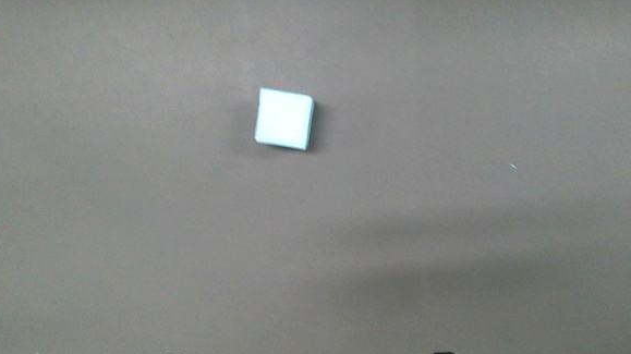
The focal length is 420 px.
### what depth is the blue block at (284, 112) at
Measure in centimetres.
47.2 cm

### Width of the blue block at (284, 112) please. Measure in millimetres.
60 mm

